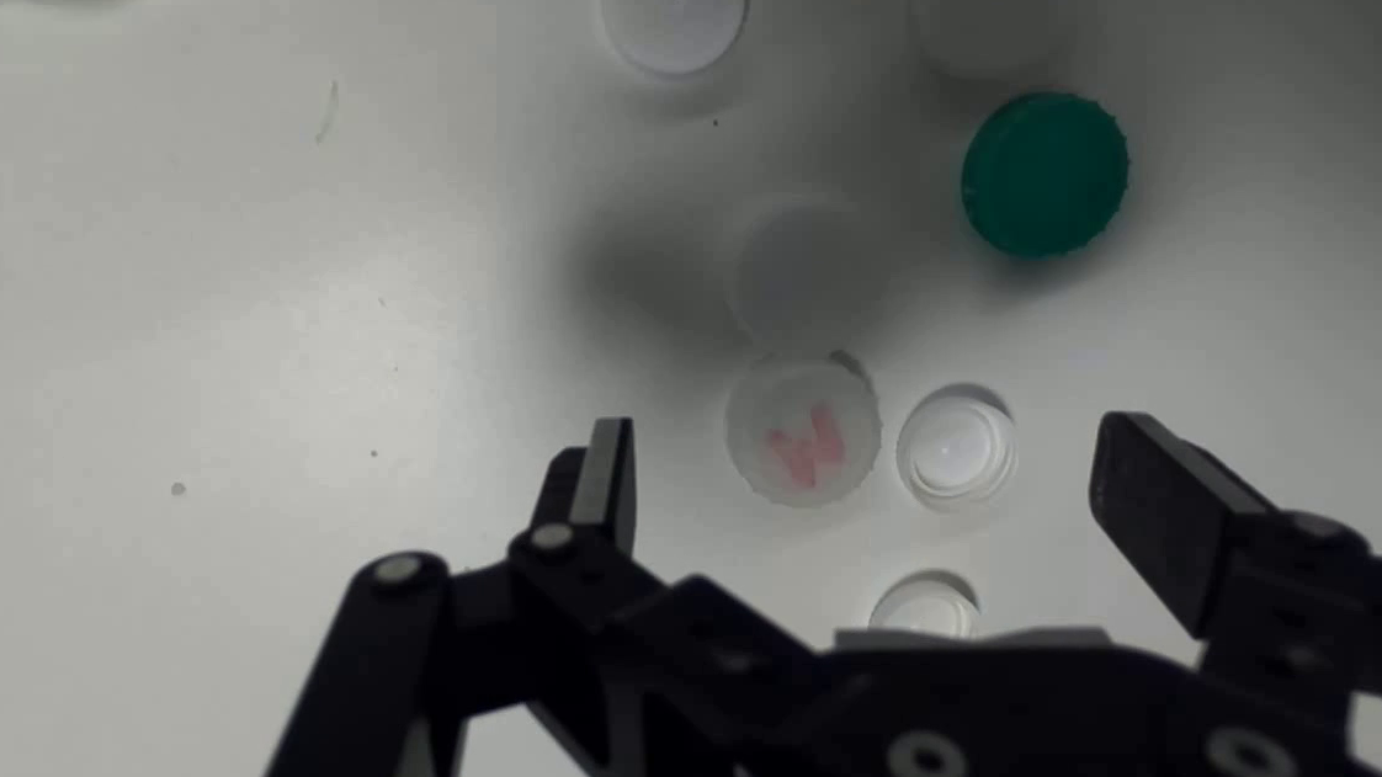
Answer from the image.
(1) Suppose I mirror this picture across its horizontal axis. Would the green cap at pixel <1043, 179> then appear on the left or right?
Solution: right
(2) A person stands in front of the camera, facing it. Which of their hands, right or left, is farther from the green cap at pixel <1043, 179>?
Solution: right
